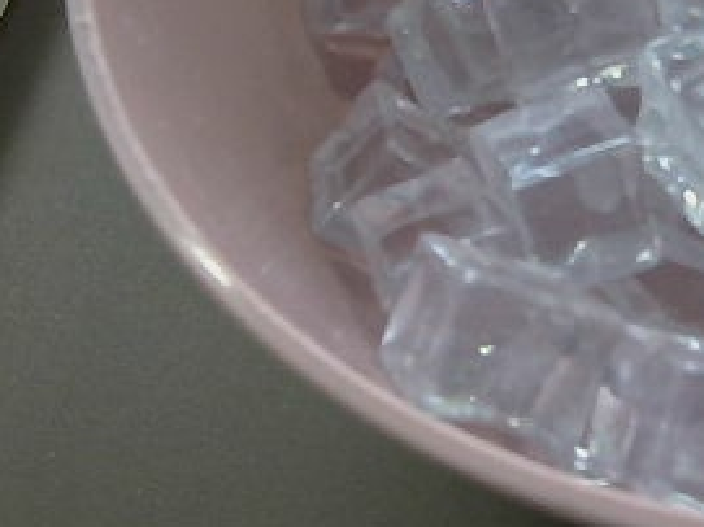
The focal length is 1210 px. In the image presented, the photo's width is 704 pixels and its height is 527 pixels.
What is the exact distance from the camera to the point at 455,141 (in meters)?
0.195

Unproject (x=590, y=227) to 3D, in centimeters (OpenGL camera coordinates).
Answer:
(3.6, 0.5, -17.8)

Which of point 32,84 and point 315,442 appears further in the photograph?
point 32,84

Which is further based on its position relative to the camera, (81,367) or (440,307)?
(81,367)

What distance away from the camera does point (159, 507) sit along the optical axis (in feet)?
0.753

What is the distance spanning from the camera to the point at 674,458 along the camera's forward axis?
0.151 m

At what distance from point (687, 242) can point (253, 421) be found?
3.66 inches

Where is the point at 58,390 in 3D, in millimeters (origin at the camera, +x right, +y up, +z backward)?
(-56, -24, -245)

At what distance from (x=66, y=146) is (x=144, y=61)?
0.357ft

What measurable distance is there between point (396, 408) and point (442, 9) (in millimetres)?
88

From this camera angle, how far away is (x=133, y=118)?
150 millimetres

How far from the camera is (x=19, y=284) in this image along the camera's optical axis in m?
0.257

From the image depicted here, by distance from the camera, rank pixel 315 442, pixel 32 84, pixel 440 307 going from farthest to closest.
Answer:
pixel 32 84, pixel 315 442, pixel 440 307

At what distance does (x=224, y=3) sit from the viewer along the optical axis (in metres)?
0.196

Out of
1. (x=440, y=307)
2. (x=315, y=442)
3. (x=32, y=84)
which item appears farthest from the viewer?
(x=32, y=84)

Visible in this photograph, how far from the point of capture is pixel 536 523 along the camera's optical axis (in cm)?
21.1

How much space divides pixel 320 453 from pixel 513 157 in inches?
2.99

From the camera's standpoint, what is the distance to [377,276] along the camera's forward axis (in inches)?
7.27

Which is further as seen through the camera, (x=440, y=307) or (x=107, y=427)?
(x=107, y=427)

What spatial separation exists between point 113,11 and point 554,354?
0.074 m

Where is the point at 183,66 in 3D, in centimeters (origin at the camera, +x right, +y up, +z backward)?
(-2.5, 2.9, -17.9)

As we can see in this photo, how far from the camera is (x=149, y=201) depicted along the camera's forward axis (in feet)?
0.466

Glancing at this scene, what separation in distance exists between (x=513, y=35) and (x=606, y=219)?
0.034 m
